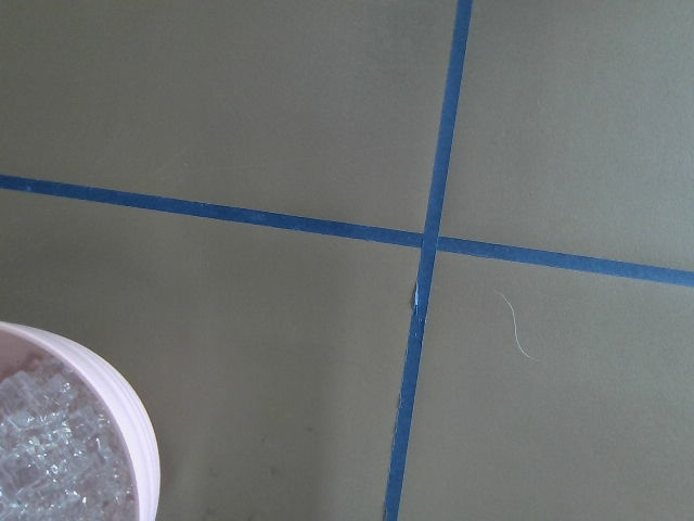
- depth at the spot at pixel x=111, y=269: 35.4 centimeters
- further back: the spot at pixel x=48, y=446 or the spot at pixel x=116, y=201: The spot at pixel x=116, y=201
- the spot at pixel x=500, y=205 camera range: 34.1 centimeters
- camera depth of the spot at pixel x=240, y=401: 34.6 centimeters
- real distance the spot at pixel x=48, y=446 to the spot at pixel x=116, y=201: 16.4 centimeters
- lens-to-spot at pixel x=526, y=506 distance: 33.4 centimeters
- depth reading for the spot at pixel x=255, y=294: 34.8 centimeters
